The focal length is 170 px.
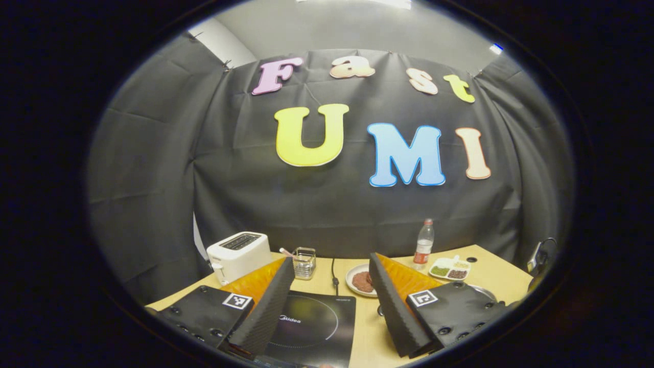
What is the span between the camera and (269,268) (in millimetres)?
114

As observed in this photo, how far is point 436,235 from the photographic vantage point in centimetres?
59.9

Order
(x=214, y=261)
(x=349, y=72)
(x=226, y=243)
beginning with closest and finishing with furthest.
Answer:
(x=214, y=261) → (x=226, y=243) → (x=349, y=72)

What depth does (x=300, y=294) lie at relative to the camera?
339mm

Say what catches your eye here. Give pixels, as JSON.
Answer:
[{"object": "induction cooktop", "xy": [312, 322]}]

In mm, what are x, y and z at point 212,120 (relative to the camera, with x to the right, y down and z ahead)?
(-687, -448, 722)

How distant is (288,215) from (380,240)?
0.422 m

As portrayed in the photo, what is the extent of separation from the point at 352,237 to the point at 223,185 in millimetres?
685

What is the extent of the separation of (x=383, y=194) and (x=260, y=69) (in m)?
1.167

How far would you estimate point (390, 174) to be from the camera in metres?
0.657

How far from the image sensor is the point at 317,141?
70.6cm

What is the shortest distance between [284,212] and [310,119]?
1.650 feet

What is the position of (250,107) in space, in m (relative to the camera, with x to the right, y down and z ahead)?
(-0.424, -0.495, 0.729)

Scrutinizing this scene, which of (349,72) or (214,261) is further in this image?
(349,72)

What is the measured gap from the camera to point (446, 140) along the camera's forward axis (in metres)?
0.619

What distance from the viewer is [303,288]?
43.9cm

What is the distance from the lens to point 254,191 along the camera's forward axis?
70.1 centimetres

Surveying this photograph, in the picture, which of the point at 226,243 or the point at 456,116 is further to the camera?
the point at 456,116
